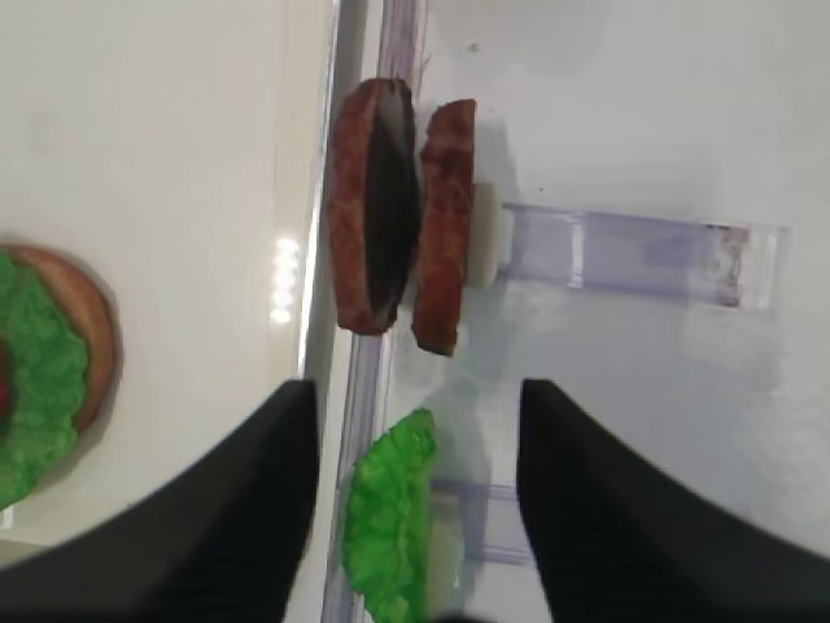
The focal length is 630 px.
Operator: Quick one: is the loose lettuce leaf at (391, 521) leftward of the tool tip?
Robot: Yes
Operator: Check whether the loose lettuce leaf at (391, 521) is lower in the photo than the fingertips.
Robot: Yes
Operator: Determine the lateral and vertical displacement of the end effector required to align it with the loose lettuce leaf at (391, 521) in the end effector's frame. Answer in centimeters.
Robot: 1.1 left, then 12.8 down
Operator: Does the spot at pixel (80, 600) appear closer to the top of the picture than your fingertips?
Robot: No
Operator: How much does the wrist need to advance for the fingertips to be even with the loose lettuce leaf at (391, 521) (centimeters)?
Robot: 11.7
